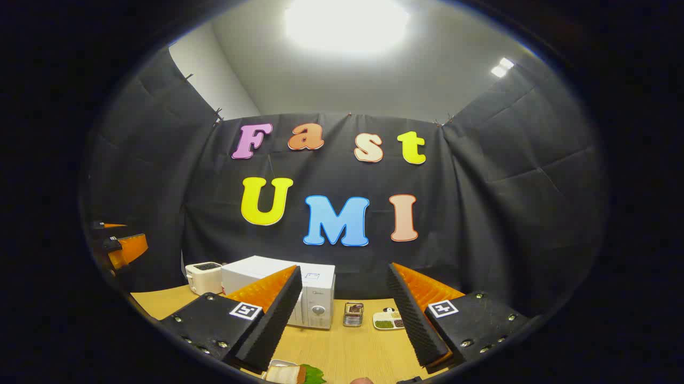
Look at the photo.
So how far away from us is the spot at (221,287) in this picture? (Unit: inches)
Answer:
21.1
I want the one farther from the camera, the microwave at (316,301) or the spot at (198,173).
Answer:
spot at (198,173)
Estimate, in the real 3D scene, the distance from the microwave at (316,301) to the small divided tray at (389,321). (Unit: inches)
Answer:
13.1
